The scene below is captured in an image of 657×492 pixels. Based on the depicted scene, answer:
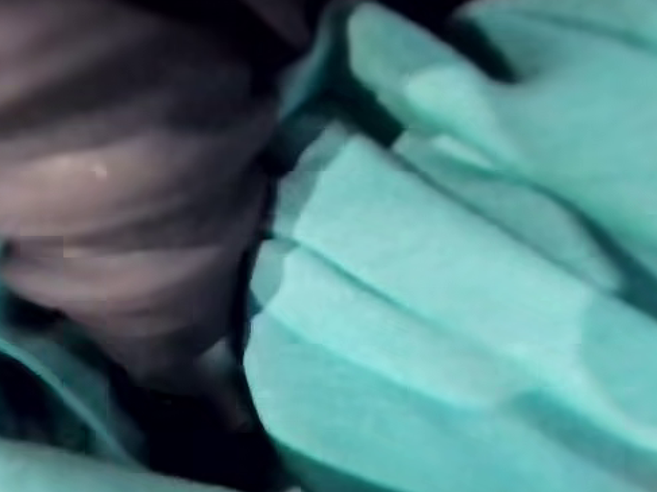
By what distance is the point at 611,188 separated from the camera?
5.5cm

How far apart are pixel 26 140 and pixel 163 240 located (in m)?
0.021

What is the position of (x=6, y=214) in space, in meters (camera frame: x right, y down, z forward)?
(-0.043, -0.004, 0.053)

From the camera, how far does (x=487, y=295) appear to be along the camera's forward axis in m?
0.056

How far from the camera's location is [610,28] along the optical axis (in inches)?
2.26

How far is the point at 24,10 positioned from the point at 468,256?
0.196 ft

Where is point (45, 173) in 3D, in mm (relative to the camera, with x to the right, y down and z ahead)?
(-37, -10, 52)

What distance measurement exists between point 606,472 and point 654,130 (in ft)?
0.143

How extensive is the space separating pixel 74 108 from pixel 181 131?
12 millimetres

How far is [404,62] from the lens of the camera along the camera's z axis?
0.062 m

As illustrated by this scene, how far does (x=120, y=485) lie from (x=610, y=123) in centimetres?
7.8

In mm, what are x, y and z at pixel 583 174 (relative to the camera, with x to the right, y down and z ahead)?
(34, -10, 56)

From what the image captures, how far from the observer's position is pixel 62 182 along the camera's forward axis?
0.052 m

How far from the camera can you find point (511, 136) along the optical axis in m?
0.058

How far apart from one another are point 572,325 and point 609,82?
0.107 ft

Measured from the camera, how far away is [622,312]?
52 mm

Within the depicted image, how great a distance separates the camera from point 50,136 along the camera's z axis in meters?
0.050

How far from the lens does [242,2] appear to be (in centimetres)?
5.5
